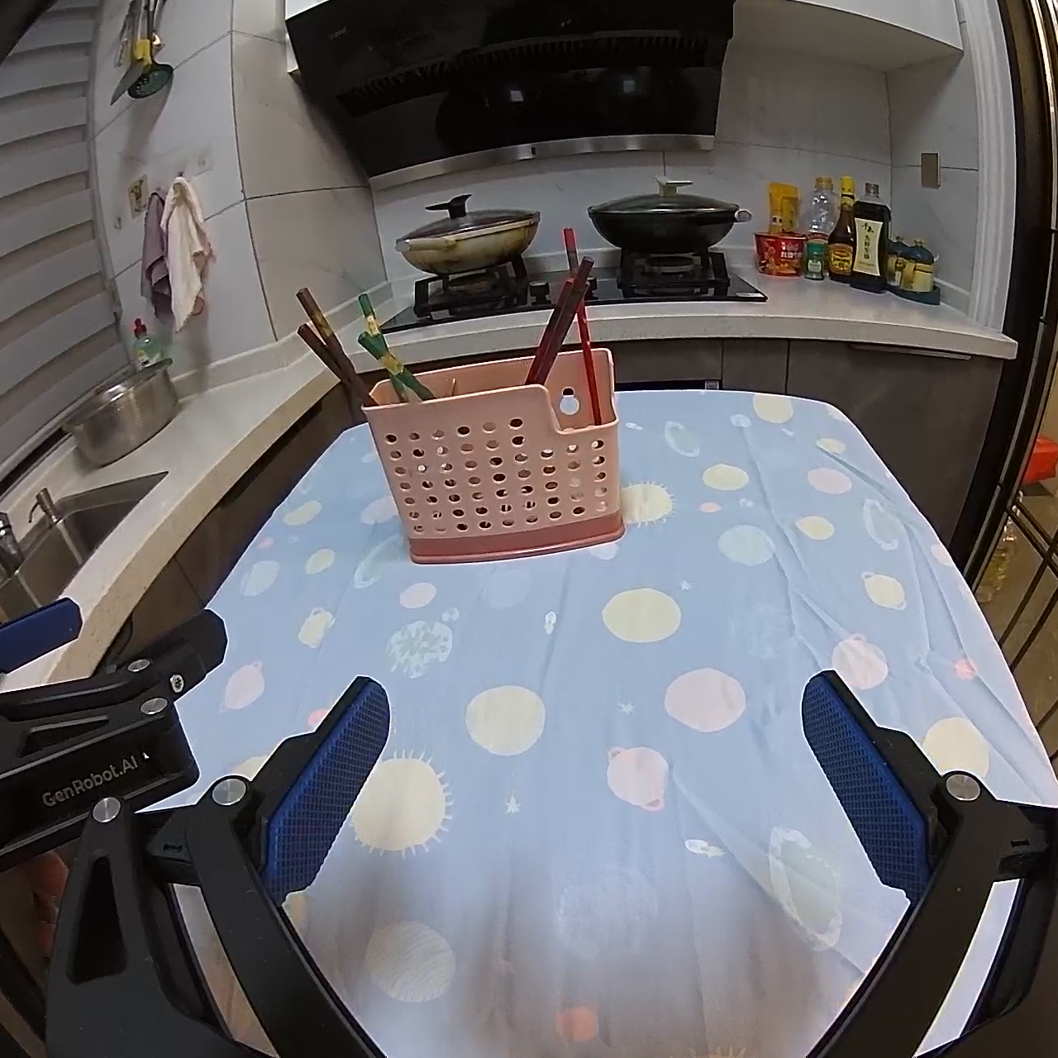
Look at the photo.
**Question:** Quick check: width of the pink basket (mm)?
**Answer:** 178

**Question:** Nearer to camera: the metal pot near (463, 242), or the pink basket?
**Answer:** pink basket

